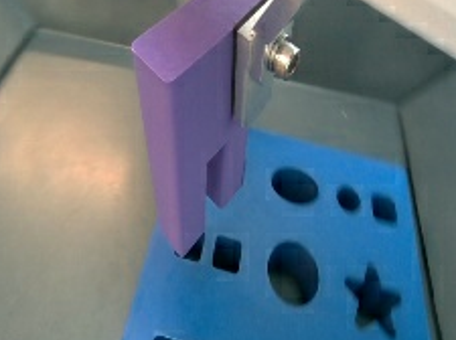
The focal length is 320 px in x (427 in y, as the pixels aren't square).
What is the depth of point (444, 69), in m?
0.375
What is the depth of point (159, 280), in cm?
25.7
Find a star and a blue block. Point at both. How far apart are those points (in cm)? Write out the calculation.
Star: pixel (373, 302), depth ~ 26.9 cm
Blue block: pixel (321, 306), depth ~ 25.1 cm
Offset across the image ~ 5.2 cm
Depth offset = 26.9 - 25.1 = 1.8 cm
Straight-line distance = sqrt(offset across the image**2 + depth offset**2) = sqrt(5.2**2 + 1.8**2) = 5.5 cm
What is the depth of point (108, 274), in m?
0.307
